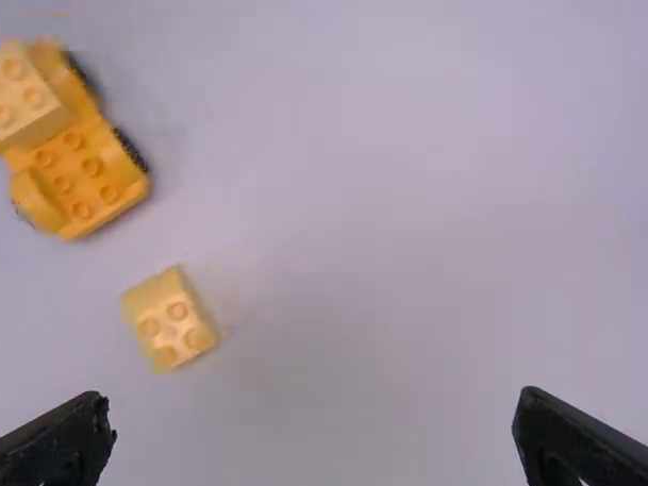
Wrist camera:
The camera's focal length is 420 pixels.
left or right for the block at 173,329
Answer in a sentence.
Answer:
Relative to the end effector, the block at 173,329 falls on the left.
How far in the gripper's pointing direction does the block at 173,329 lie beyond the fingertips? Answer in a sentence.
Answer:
Projected onto the approach axis, the distance from the fingertips to the block at 173,329 comes to 3.8 inches.
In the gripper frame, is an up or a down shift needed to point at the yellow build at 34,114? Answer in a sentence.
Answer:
In the gripper's frame, pointing straight at the yellow build at 34,114 requires the gripper to move up.
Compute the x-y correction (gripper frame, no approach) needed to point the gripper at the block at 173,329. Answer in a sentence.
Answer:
To center the block at 173,329 on the tool axis, the gripper moves 2.6 inches left and 1.8 inches down.
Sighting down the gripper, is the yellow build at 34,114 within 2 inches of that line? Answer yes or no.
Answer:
no
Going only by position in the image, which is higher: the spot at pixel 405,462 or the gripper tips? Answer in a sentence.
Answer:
In the image, the gripper tips appear higher than the spot at pixel 405,462.
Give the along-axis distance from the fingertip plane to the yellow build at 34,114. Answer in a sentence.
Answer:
In the pointing direction, the distance still to close between the jaws and the yellow build at 34,114 is 5.0 inches.
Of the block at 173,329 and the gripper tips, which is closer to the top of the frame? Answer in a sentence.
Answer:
The block at 173,329 is closer to the top edge than the gripper tips.
